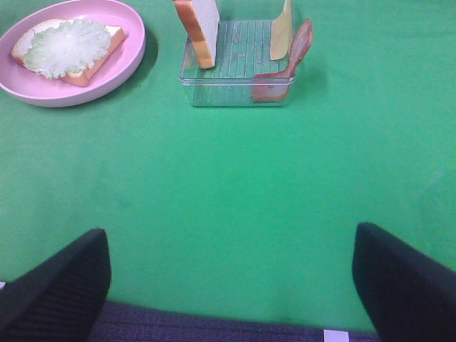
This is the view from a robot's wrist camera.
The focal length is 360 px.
To face the bread at [198, 14] head-on, the arm should shift in its camera frame up.
The plate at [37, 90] sits 440 mm from the gripper's fingertips.
Aligning the TCP with the bread at [198, 14] requires a shift to the left.
